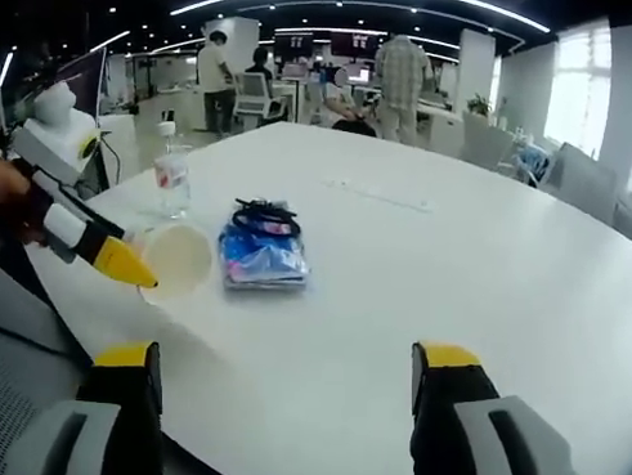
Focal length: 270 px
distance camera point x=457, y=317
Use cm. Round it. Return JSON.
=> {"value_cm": 33}
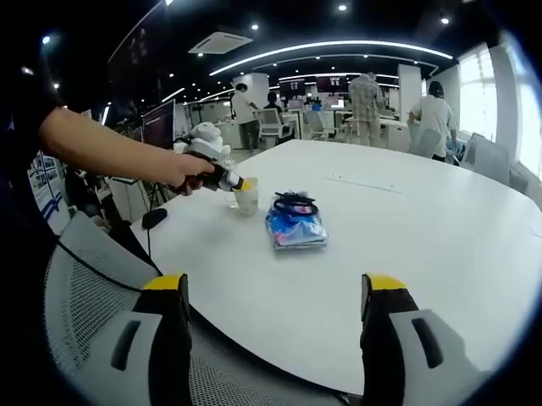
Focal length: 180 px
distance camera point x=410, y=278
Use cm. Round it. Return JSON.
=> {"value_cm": 23}
